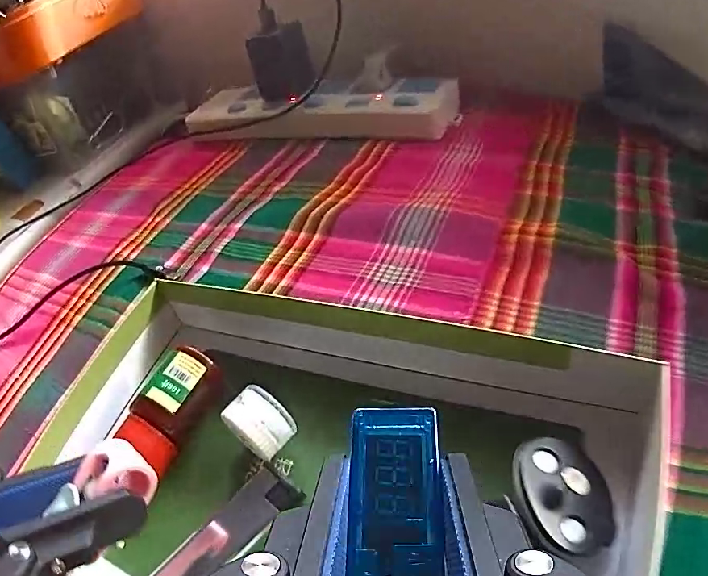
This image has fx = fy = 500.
- Out of point (701, 175) and the translucent blue USB meter located at (395, 510), which one is the farther away?
= point (701, 175)
- Between point (616, 515) and point (152, 97), how much farther out is the latter? (in mm) Number only.
= 441
- How much distance lies between point (18, 438) and the translucent blue USB meter located at (395, 510), point to point? (in mm) Number only.
= 246
- How far is point (18, 438) from me, looking through this camera? (in mm) Number only.
= 234
- What's the z-distance of point (208, 444) from the camera? (in mm) Number only.
= 207
- How far away from the viewer does point (484, 478) sit? (in mm) Number only.
= 171
- how far is it point (152, 97) to point (701, 175)
(in mm) Number only.
= 620
- If I'm looking through this camera, how far away is point (82, 461)? (in mm) Number only.
= 151
